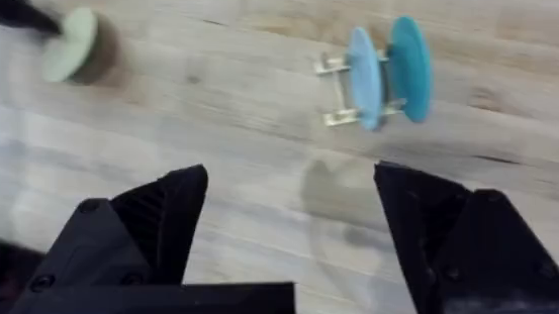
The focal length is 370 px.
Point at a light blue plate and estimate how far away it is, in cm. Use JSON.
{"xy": [363, 58], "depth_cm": 40.5}
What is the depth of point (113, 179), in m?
0.528
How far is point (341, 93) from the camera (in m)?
0.475
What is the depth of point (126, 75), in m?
0.529
